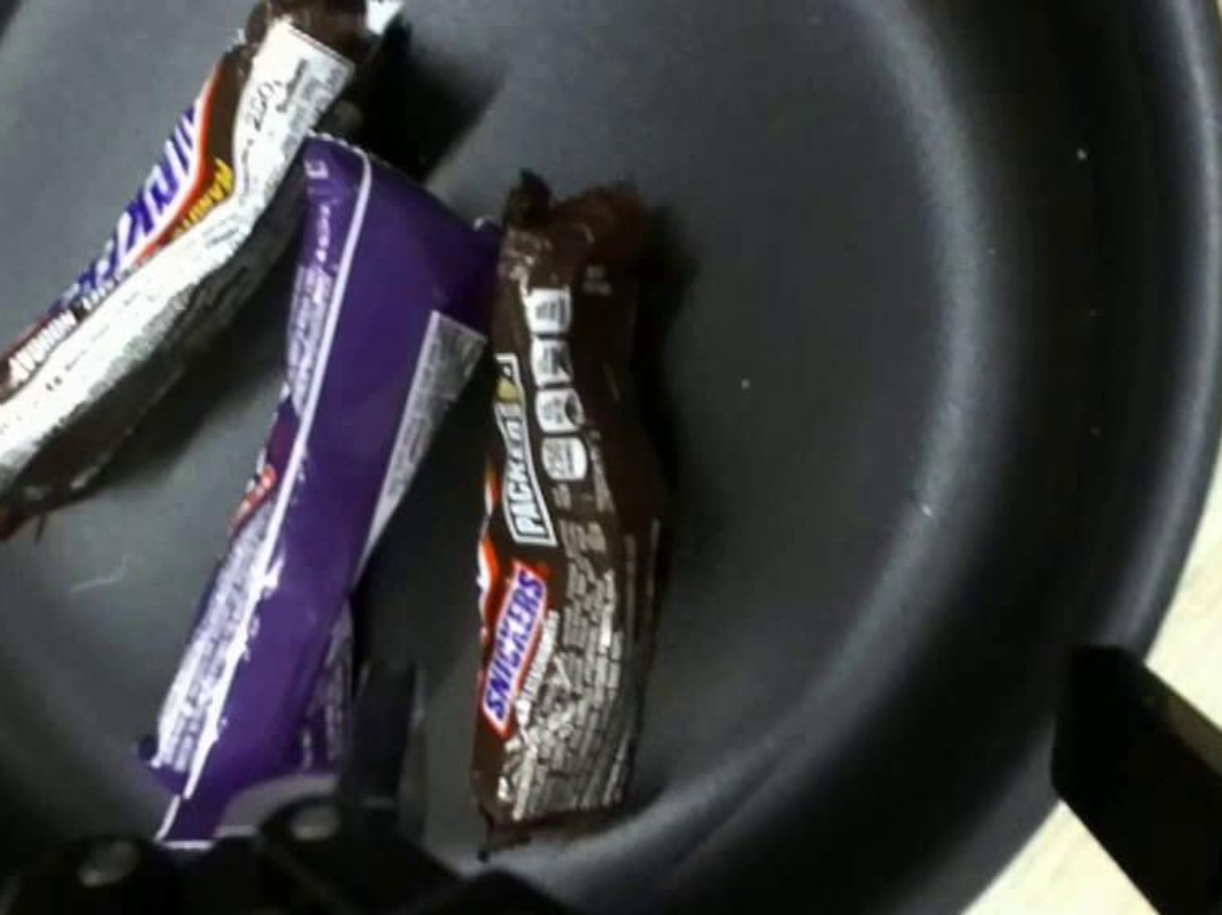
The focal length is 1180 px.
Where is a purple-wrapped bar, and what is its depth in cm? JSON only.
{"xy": [399, 263], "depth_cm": 20.8}
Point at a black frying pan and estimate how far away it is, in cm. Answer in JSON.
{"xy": [935, 166], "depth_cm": 21.1}
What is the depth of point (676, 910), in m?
0.23
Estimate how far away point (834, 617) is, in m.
0.23
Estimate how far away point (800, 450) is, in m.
0.23
